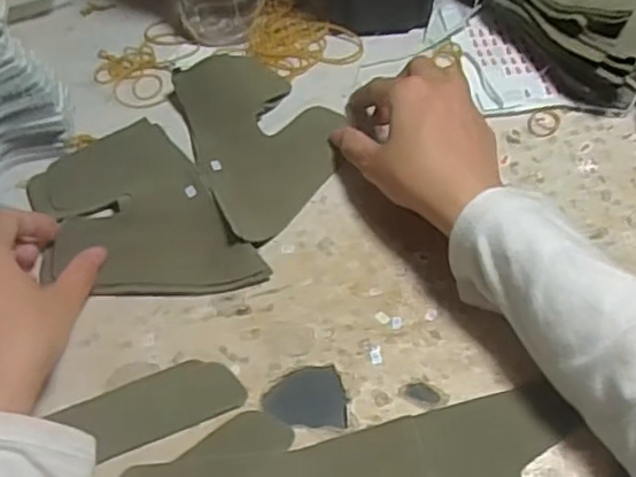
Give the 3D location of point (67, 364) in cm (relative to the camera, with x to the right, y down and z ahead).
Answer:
(-13.4, 6.8, 38.1)

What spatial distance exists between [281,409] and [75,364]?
0.116 m

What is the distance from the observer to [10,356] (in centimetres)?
32.2

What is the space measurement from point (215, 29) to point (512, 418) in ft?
1.133

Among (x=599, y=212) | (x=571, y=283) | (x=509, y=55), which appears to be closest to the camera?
(x=571, y=283)

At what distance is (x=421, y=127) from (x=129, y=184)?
18.7cm

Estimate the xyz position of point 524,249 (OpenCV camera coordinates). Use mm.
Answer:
(95, 5, 328)

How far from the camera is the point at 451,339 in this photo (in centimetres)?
37.5

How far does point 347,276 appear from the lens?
402 mm

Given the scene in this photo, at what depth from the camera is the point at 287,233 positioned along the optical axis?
0.421m

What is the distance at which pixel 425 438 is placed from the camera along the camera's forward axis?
339 mm

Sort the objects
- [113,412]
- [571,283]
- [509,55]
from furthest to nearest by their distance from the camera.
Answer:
1. [509,55]
2. [113,412]
3. [571,283]

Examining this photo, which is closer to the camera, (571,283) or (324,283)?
(571,283)

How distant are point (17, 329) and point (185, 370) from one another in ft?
0.284

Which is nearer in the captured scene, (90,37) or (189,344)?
(189,344)

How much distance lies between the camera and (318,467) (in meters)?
0.339

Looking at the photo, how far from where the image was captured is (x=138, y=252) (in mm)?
418

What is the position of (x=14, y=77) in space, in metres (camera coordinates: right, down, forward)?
(-0.175, -0.093, 0.411)

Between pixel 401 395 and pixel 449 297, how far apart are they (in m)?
0.065

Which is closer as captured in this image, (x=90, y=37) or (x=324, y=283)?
(x=324, y=283)

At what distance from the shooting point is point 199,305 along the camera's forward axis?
1.305 feet

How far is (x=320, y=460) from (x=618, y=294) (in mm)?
156

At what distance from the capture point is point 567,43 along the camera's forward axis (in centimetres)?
44.7
